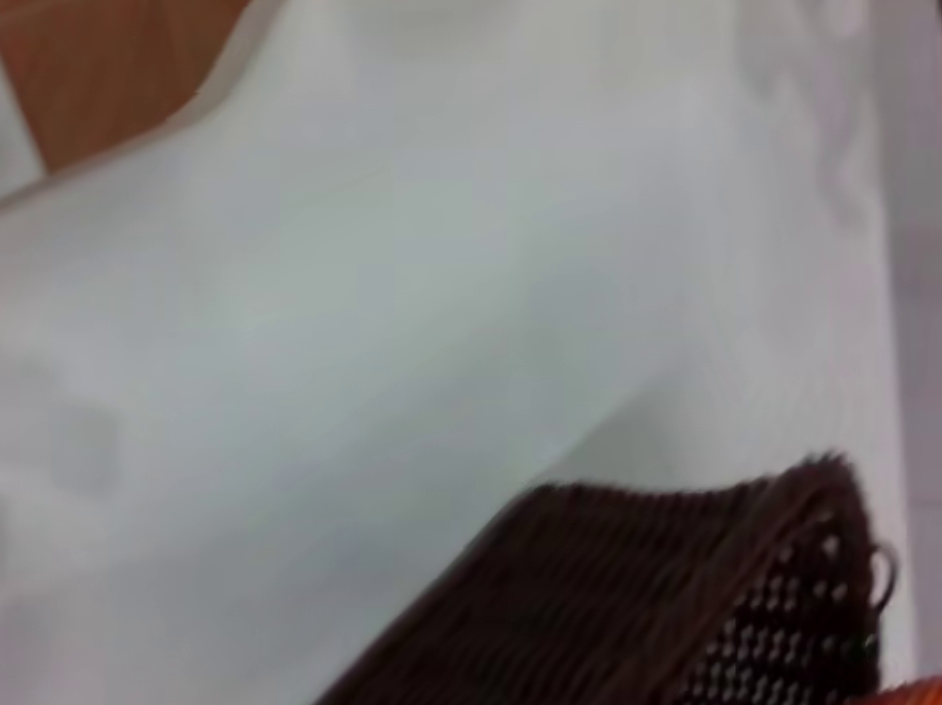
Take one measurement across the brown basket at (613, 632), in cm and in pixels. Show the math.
True size: about 16.8 cm
Edge pixels: (361, 656), (872, 605)
Size in pixels = sqrt((872 - 361)^2 + (656 - 605)^2) = 514 px
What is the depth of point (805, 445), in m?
0.56
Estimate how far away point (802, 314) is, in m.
0.55
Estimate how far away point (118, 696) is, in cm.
26.3
